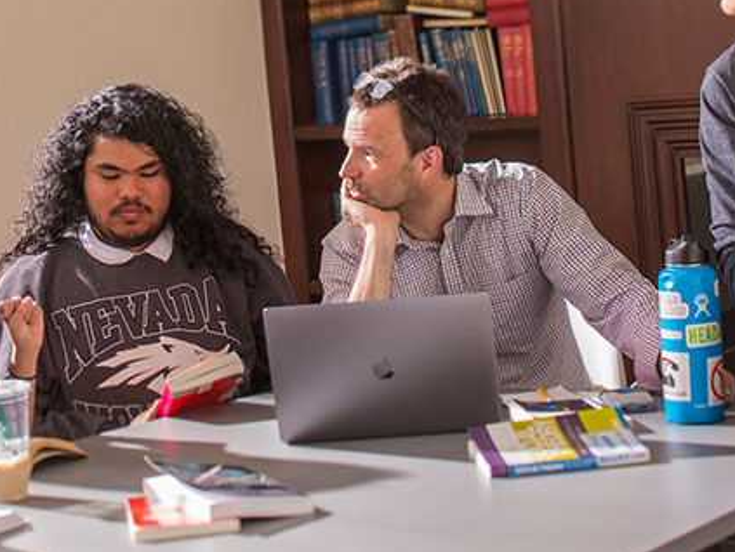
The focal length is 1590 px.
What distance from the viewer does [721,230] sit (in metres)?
2.34

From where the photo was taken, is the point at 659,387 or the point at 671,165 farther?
the point at 671,165

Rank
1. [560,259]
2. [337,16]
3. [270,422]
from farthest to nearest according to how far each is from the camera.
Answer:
[337,16], [560,259], [270,422]

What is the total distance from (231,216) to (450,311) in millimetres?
1138

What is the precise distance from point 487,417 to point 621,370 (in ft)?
2.10

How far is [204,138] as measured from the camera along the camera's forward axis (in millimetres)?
3022

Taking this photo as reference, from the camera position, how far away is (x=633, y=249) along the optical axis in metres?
3.98

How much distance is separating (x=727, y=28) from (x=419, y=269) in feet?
4.79

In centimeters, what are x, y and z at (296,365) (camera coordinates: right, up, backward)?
(-9, -11, -203)

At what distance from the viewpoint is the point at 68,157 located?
9.52 ft

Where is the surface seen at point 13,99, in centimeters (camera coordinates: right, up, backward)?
(-85, 42, -378)

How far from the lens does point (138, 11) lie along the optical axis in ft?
13.5

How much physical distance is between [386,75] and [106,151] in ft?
1.68

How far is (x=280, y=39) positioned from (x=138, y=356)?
1.89m

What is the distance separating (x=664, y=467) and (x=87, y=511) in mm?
645

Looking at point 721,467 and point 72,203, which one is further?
point 72,203

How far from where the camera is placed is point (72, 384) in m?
2.74

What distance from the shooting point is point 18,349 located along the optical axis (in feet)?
8.21

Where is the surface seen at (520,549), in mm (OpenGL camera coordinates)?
(144, -259, -1528)

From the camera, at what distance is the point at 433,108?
8.85 ft

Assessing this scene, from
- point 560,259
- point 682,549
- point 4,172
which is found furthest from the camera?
point 4,172

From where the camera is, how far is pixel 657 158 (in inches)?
156
